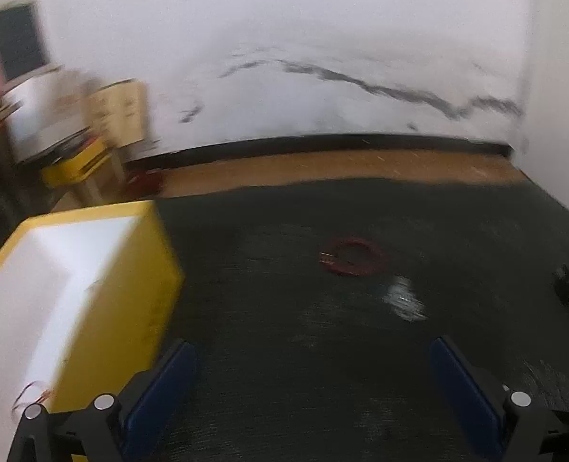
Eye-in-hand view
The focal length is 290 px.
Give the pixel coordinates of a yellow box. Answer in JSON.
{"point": [152, 272]}
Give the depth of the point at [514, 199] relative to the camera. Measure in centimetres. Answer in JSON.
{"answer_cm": 40.2}
